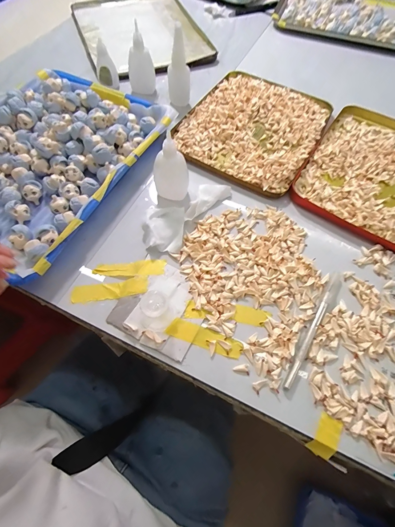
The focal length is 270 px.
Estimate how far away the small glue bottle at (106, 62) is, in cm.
45.2
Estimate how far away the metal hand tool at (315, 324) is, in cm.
28.4
